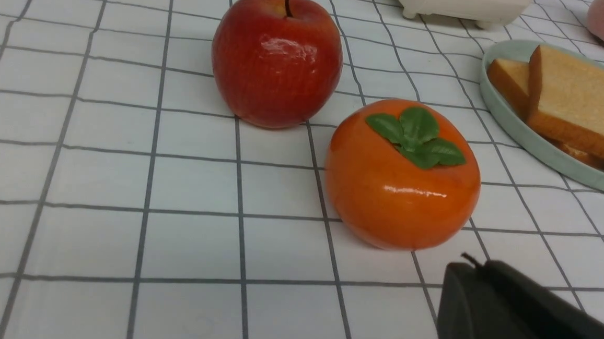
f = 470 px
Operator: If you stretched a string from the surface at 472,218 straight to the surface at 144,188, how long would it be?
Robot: approximately 19.0 cm
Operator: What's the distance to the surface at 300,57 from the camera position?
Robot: approximately 24.6 cm
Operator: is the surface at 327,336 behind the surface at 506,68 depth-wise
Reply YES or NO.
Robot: NO
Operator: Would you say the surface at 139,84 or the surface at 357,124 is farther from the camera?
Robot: the surface at 139,84
